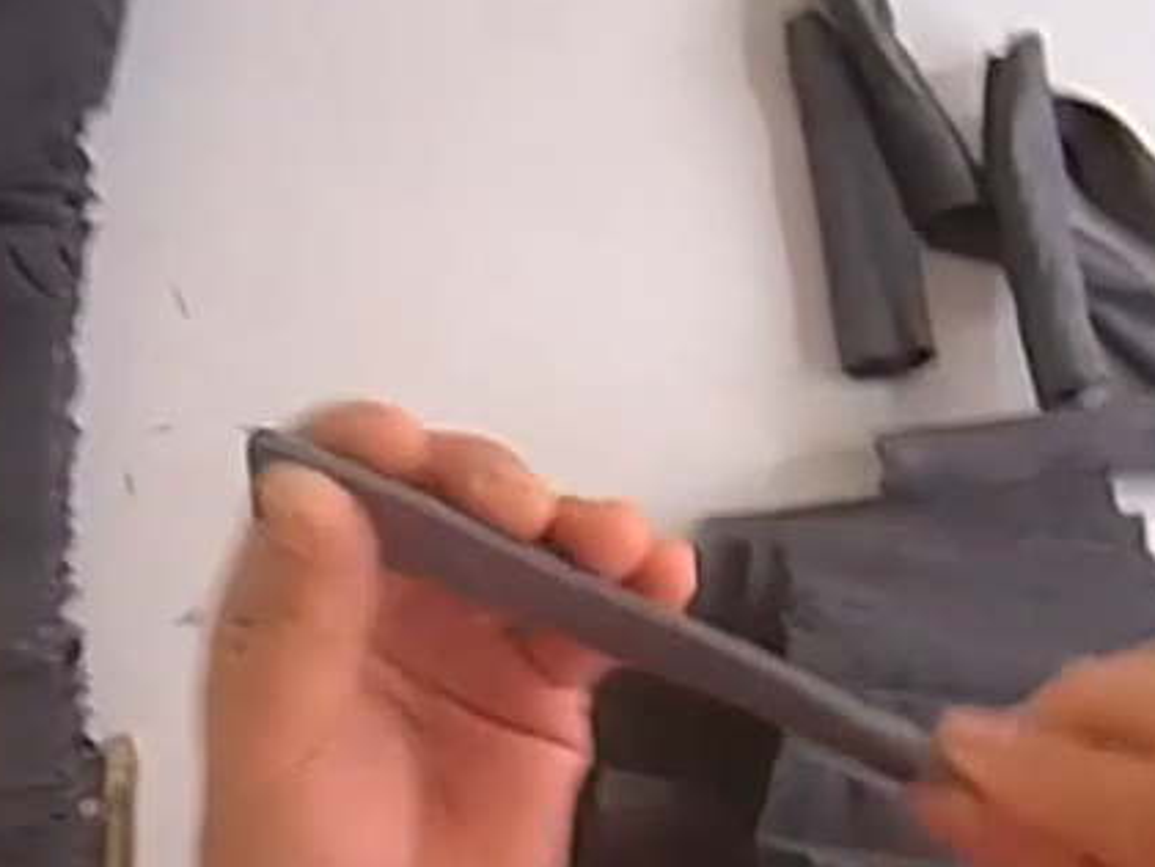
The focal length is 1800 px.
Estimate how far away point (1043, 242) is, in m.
0.667
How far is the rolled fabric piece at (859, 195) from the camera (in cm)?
70.0
